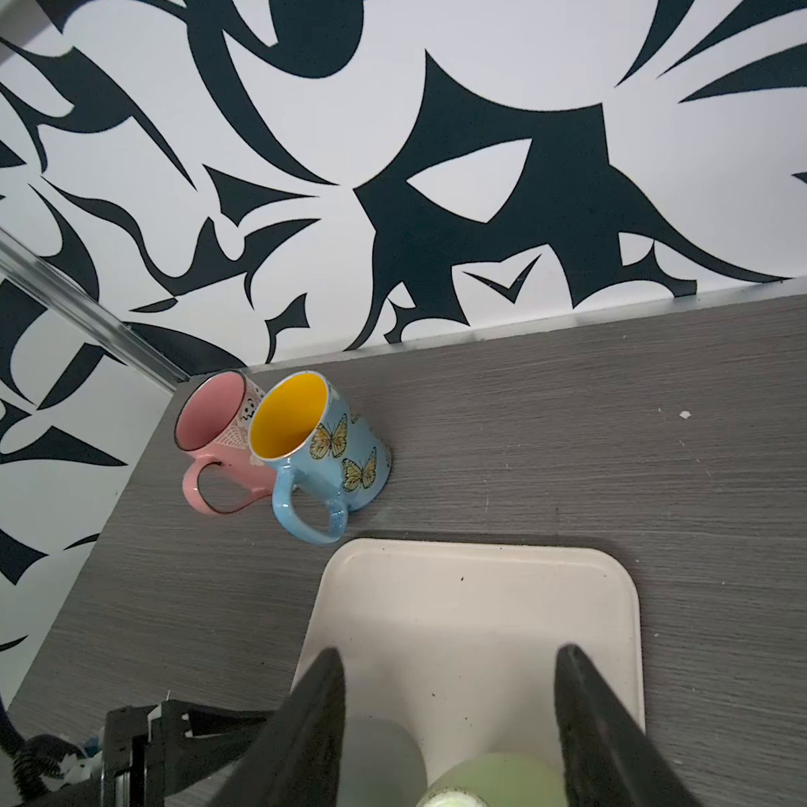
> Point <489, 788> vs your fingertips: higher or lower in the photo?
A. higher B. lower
B.
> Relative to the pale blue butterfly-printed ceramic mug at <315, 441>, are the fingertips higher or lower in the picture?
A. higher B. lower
B.
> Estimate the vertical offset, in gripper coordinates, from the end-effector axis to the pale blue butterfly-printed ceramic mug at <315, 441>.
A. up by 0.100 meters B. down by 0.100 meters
B.
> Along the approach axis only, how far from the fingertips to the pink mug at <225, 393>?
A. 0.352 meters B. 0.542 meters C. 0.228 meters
A.
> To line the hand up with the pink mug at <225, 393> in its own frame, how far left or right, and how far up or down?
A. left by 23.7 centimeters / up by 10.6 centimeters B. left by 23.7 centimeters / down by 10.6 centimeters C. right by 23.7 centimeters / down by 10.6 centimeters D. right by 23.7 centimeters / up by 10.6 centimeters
B.
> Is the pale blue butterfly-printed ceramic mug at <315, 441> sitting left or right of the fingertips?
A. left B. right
A.
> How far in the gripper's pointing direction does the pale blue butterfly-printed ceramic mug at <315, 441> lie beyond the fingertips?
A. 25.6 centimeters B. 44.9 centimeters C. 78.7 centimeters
A.
